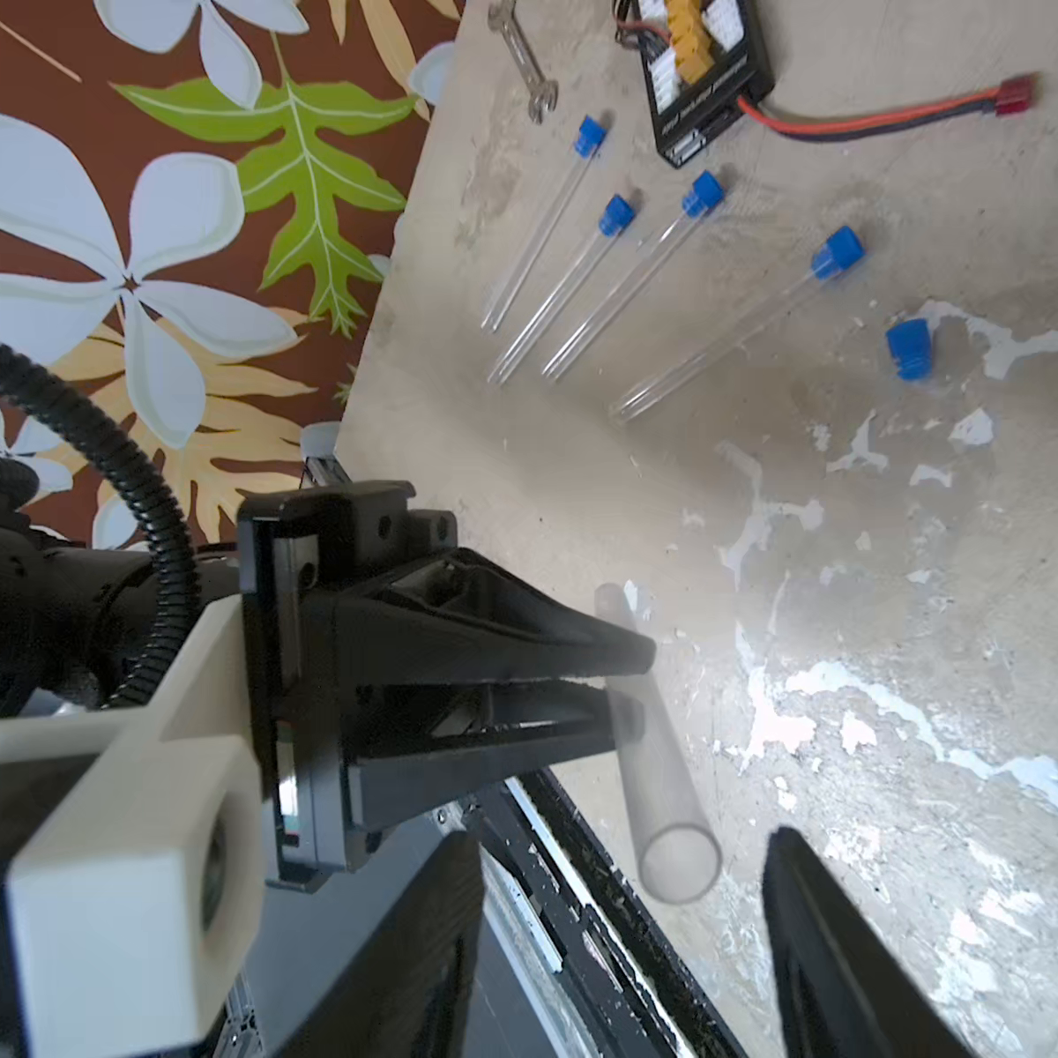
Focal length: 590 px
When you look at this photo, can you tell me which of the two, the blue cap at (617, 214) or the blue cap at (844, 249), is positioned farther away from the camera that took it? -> I think the blue cap at (617, 214).
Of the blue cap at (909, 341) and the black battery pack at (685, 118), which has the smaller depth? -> The blue cap.
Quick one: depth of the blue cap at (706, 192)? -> 32.2 cm from the camera.
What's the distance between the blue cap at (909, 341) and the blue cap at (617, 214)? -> About 20.4 cm.
